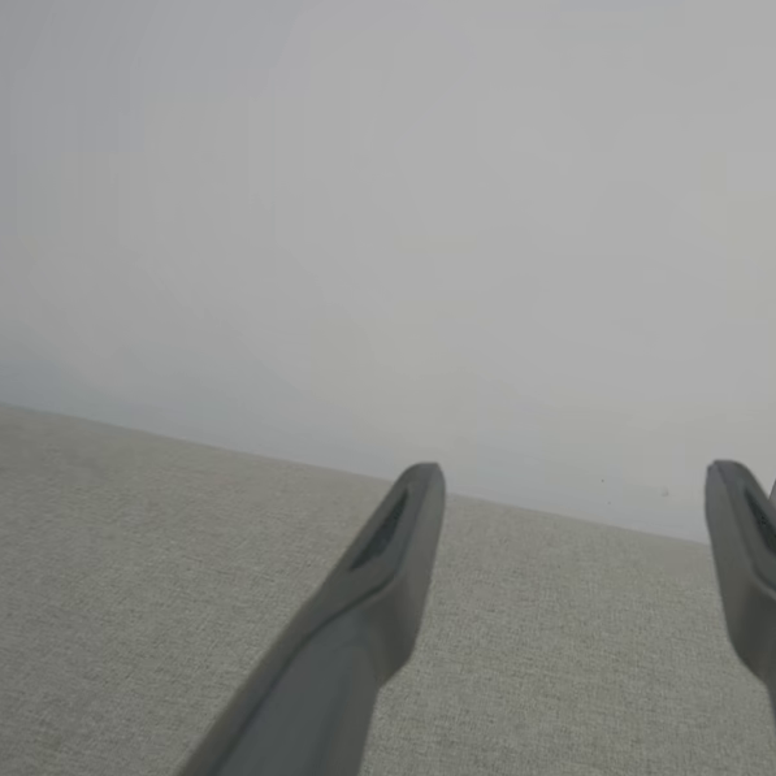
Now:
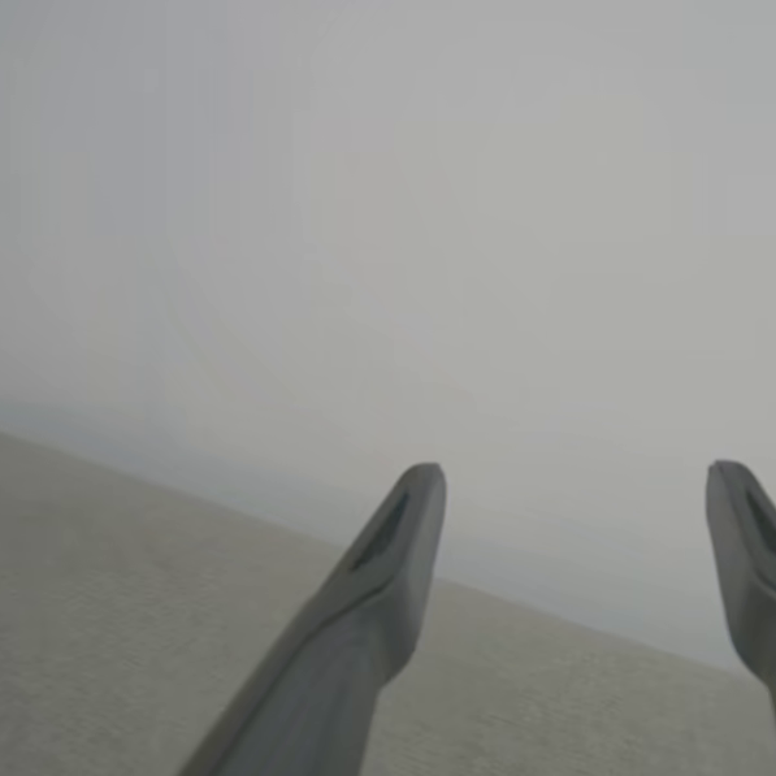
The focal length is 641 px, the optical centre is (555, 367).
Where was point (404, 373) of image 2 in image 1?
[309, 304]
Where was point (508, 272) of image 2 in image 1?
[397, 200]
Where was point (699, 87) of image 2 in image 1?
[550, 21]
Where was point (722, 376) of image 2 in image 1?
[595, 280]
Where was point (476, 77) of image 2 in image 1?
[349, 20]
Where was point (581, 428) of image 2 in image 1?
[477, 340]
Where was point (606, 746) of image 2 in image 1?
[504, 572]
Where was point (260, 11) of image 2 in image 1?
out of view
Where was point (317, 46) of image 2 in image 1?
out of view
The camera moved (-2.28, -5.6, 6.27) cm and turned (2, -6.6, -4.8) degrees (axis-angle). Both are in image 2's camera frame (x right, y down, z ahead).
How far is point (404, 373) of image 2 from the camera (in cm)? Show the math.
Same point in image 1: (309, 304)
Lens distortion: small
Corrected for the turn = (309, 304) rotated by (-2, 6.6, 4.8) degrees = (396, 312)
Shift in y = 312 - 373 = -61 px
Pixels from centre = 312 - 367 = -55 px
Depth = (focal length · move down - pixels from centre · move ahead) / shift = (641 · (-5.6) - (-55) · 6.27) / (-61) = (-3589.6 - (-344.85)) / (-61) = -3244.75 / (-61) = 53.2 cm
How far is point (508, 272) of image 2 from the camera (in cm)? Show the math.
Same point in image 1: (397, 200)
Lens distortion: small
Corrected for the turn = (397, 200) rotated by (-2, 6.6, 4.8) degrees = (487, 218)
Shift in y = 218 - 272 = -54 px
Pixels from centre = 218 - 367 = -149 px
Depth = (focal length · move down - pixels from centre · move ahead) / shift = (641 · (-5.6) - (-149) · 6.27) / (-54) = (-3589.6 - (-934.23)) / (-54) = -2655.37 / (-54) = 49.2 cm
